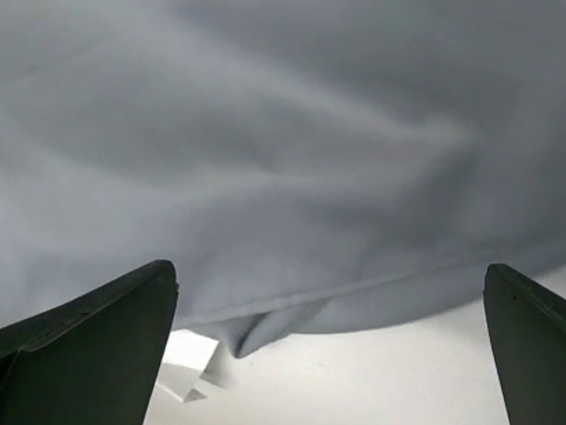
For this image, determine the depth of the pillow @ (326, 94). Give it in centimetres.
Looks like 22.7cm.
How far to the side of the end effector does the pillow @ (326, 94) lie (centimetres)?
About 0.4cm left.
